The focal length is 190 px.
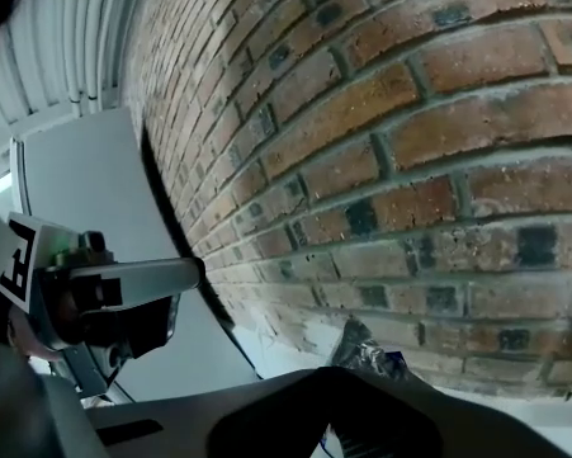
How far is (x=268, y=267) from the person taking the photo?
0.418 meters

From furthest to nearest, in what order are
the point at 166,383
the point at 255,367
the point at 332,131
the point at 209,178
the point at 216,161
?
the point at 255,367, the point at 166,383, the point at 209,178, the point at 216,161, the point at 332,131

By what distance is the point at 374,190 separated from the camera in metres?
0.197

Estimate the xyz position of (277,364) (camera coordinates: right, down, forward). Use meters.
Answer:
(-0.052, 0.474, 0.579)

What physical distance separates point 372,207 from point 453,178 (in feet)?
0.299

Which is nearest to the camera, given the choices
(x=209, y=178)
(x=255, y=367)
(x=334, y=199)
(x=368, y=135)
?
(x=368, y=135)

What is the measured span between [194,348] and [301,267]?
28.22 inches

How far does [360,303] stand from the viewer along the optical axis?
0.857 ft

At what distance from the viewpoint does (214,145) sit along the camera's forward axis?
40.8cm

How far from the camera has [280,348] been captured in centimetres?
54.9

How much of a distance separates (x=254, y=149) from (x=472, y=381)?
0.509 m

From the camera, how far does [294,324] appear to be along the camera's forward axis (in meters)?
0.435

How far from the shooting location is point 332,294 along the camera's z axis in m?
0.300

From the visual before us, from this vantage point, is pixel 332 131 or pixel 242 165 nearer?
pixel 332 131

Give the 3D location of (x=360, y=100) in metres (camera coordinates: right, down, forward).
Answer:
(0.069, -0.136, 0.178)

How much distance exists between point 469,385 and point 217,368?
928 mm

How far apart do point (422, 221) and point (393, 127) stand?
3.89 inches

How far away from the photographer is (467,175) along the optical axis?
124 mm

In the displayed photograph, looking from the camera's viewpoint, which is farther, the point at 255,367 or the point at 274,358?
the point at 255,367

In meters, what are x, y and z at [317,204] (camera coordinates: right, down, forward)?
(0.042, -0.034, 0.263)

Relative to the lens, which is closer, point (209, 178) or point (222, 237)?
point (209, 178)

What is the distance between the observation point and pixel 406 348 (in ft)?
0.715

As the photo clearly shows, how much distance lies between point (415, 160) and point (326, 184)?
0.364 ft
